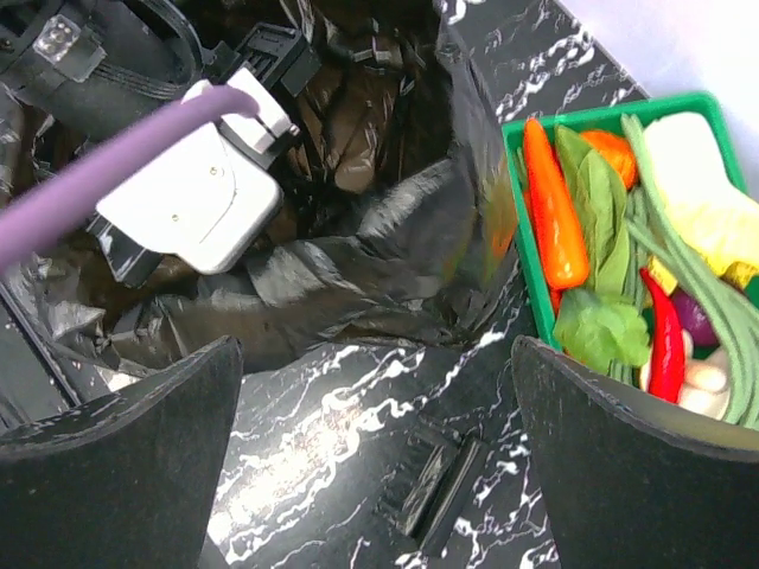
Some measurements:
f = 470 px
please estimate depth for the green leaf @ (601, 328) ~44.8 cm
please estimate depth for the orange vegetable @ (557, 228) ~45.3 cm
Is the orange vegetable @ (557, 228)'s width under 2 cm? nope
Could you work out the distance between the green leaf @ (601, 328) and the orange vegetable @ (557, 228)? ~10.6 cm
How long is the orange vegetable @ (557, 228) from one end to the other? ~17.9 cm
